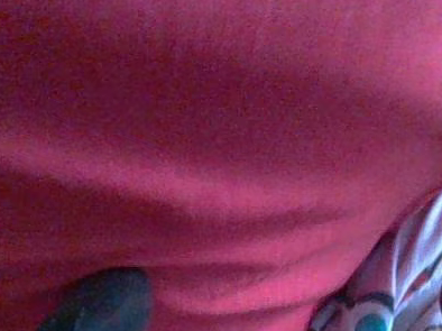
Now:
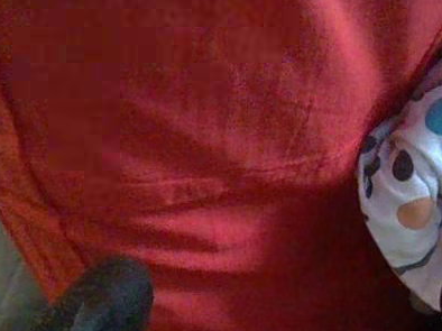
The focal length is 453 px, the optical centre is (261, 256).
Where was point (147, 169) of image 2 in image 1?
out of view
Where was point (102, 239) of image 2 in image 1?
out of view
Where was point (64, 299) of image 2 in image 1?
on the gripper
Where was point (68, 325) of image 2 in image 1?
on the gripper
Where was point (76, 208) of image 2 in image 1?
out of view
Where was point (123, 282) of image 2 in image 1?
on the gripper
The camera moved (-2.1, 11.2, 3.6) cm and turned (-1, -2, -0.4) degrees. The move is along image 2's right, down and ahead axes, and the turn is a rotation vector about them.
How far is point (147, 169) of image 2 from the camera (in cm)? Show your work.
In image 1: out of view, so can't triangulate
Estimated depth ≈ 17.0 cm
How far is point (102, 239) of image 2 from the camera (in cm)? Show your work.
In image 1: out of view, so can't triangulate
Estimated depth ≈ 19.6 cm
